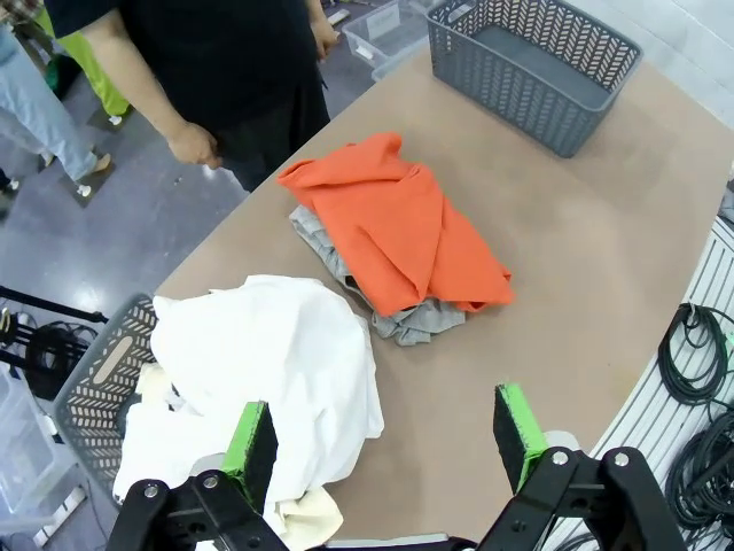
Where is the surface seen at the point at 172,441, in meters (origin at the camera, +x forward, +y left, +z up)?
(0.346, 0.184, -0.157)

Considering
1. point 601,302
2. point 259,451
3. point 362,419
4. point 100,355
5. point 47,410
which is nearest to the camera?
point 259,451

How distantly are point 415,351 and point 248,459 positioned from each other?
0.41m

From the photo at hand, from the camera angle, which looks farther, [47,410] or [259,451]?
[47,410]

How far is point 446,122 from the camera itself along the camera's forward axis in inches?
24.10

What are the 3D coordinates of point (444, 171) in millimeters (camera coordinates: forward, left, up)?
(582, -114, 151)

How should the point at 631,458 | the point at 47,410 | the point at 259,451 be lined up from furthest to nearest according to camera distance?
the point at 47,410, the point at 259,451, the point at 631,458

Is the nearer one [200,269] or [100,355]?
[100,355]

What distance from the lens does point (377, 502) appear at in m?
0.45

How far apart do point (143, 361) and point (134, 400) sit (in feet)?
0.22

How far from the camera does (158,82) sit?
64.4 cm

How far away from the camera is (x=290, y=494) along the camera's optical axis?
0.33 meters

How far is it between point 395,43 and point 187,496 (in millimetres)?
2189

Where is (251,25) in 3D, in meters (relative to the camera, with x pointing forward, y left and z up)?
(0.611, 0.197, 0.433)

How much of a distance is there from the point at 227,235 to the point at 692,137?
82.4 cm

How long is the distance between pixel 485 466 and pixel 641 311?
0.976 ft

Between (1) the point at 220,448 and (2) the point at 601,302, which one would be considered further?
(2) the point at 601,302

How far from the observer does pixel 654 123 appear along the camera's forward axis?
22.64 inches

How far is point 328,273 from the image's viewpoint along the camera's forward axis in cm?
54.9

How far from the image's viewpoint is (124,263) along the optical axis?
1.63m

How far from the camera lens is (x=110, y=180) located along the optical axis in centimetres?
181.3

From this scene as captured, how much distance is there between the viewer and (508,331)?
497mm

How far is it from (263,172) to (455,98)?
0.52 metres
